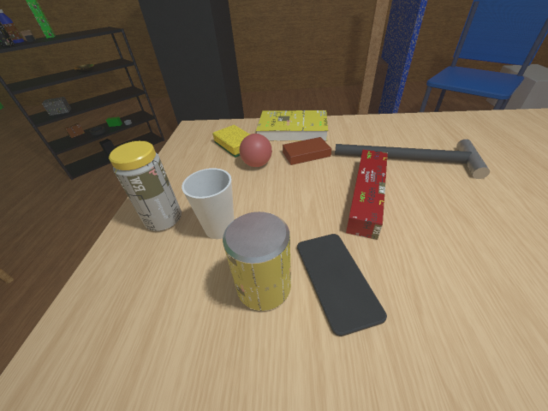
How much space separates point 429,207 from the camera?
0.45 m

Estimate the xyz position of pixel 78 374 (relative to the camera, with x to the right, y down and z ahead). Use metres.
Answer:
(-0.218, 0.188, 0.289)

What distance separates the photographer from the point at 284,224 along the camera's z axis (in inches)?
11.40

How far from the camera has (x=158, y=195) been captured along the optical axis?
1.311 feet

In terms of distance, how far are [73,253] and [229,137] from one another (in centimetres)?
125.3

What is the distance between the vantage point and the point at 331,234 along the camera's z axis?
408 millimetres

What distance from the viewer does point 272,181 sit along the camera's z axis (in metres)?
0.53

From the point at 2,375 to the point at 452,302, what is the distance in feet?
1.76

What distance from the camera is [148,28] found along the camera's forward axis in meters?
1.57

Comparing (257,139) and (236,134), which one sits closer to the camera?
(257,139)

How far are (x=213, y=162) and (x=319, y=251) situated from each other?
1.121 ft

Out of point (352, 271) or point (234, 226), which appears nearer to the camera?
point (234, 226)

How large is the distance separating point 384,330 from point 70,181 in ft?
7.33

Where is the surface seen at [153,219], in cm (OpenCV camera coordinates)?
(-19.5, 2.3, 42.0)

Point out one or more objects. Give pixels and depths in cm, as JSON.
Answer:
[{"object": "can", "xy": [259, 259], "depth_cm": 25.9}, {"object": "ball", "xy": [255, 150], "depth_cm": 52.4}, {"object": "box", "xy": [306, 151], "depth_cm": 57.0}, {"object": "sponge", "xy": [230, 139], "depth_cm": 61.7}]

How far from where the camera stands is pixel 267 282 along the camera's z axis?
0.935ft

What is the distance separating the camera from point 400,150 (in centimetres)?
54.8

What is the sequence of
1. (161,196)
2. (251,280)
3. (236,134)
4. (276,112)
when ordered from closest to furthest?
1. (251,280)
2. (161,196)
3. (236,134)
4. (276,112)
